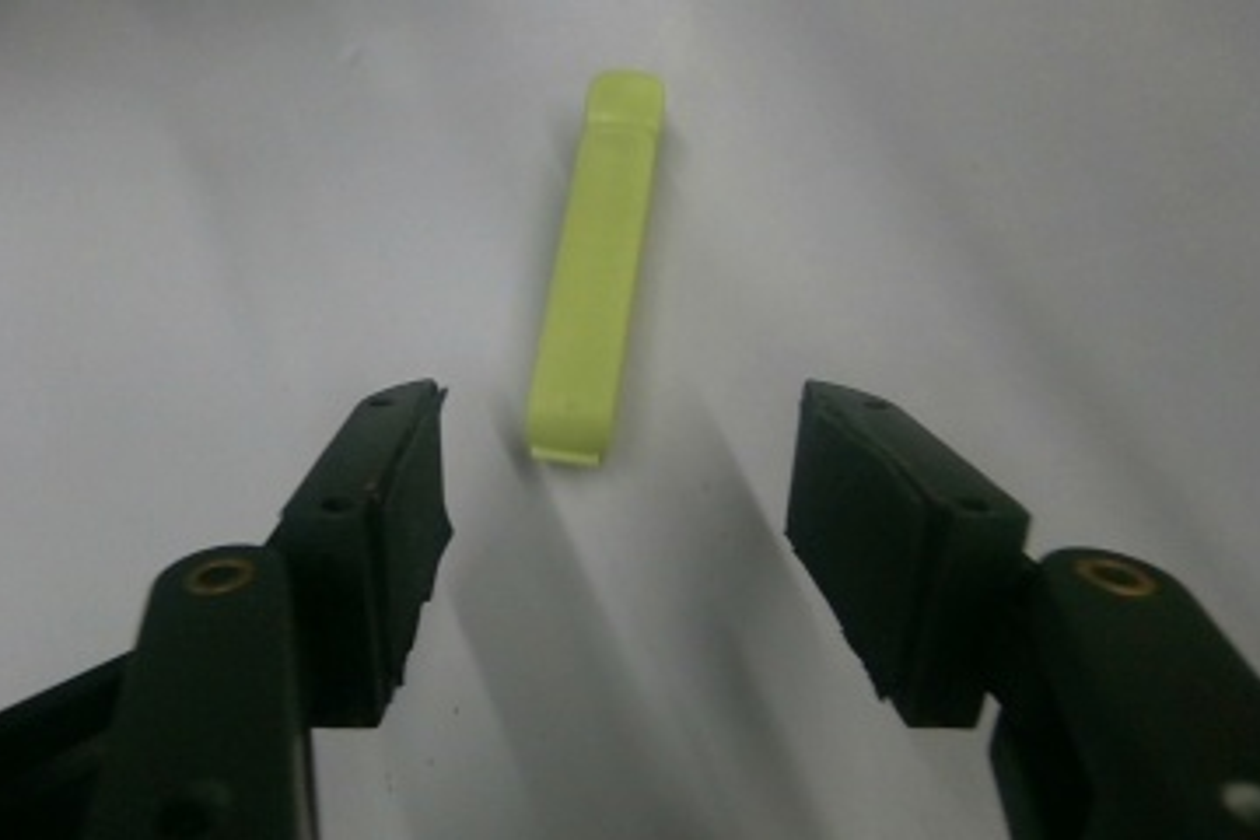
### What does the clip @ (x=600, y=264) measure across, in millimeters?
14 millimeters

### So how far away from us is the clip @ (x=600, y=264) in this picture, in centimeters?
11.8 centimeters

